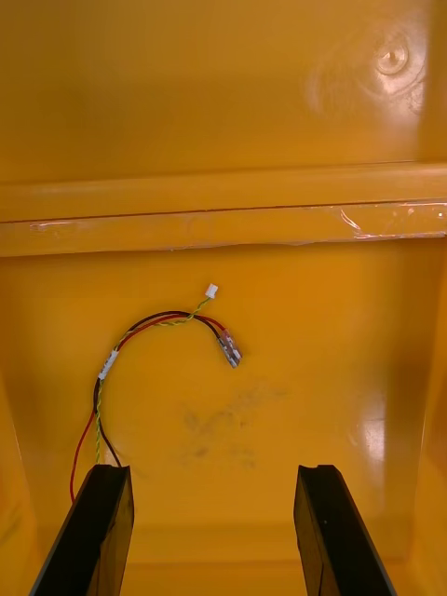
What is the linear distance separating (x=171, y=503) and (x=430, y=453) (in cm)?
19.7

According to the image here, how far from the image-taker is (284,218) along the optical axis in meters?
0.163

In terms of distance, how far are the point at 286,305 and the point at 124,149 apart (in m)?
0.139

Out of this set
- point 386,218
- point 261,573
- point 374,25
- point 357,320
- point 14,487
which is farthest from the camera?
point 261,573

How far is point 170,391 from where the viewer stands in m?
0.258

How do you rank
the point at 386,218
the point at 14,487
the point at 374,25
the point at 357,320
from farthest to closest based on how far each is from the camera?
the point at 14,487 → the point at 357,320 → the point at 374,25 → the point at 386,218

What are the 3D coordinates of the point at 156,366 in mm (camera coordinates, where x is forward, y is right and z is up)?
(253, -40, -47)

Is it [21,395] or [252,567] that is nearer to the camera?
[21,395]

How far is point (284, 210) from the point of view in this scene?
162 millimetres

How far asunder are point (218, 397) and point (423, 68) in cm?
23.6

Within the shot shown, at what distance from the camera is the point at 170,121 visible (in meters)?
0.212

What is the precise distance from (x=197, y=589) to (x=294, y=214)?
0.980 feet

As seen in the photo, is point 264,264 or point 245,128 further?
point 264,264

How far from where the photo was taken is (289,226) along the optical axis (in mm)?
163

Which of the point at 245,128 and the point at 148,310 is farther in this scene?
the point at 148,310

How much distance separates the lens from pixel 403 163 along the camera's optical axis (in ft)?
0.713

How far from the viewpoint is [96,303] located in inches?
9.50

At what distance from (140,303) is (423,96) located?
0.208 meters

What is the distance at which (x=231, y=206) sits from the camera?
0.531ft

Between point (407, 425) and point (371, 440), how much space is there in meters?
0.028

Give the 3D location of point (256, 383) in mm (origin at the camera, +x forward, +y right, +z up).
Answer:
(256, 29, -60)

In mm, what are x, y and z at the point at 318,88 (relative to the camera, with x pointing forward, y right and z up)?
(206, 59, 118)

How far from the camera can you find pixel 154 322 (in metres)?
0.242
